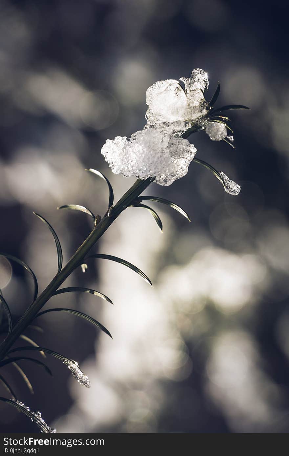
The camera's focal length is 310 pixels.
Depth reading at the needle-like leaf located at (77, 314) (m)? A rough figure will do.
0.09

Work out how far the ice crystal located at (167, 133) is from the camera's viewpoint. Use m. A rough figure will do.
0.08

